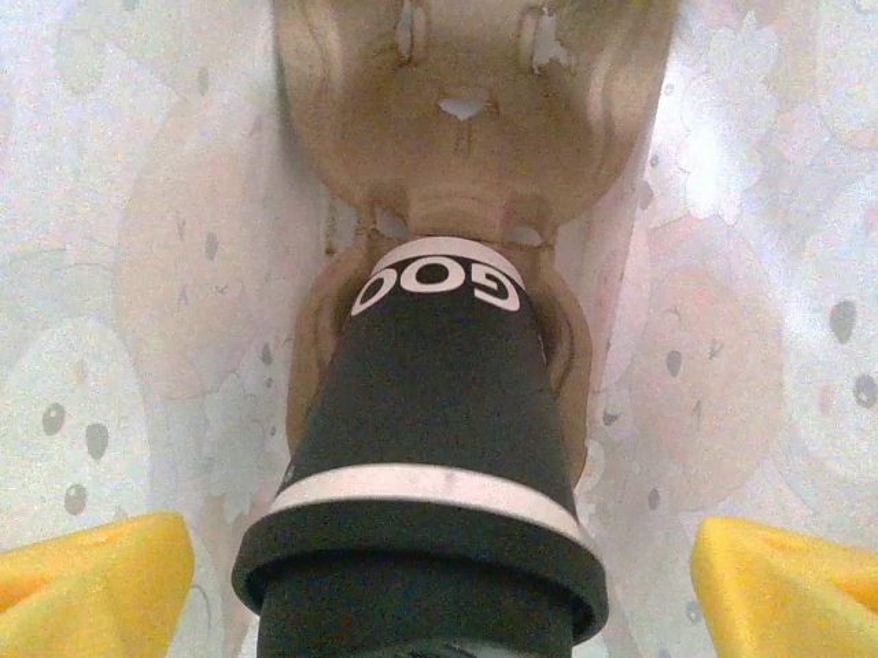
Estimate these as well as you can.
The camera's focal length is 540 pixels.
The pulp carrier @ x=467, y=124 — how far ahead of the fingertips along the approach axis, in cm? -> Approximately 13.0 centimetres.
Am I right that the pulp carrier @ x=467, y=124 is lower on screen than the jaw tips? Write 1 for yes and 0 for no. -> 0.
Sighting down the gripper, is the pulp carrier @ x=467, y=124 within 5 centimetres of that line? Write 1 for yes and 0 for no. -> 0
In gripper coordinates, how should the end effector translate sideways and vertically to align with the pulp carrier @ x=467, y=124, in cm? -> Right: 0.8 centimetres, up: 6.0 centimetres.
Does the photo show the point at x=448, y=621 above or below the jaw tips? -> Below.
